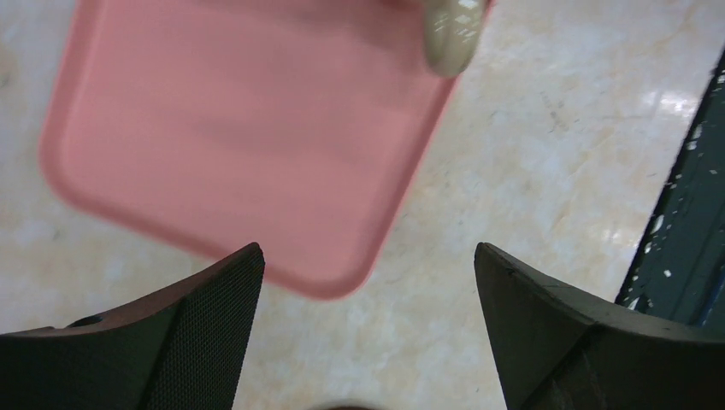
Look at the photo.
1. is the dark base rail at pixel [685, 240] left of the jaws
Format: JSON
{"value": false}
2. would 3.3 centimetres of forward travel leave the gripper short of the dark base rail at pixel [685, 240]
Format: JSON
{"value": true}
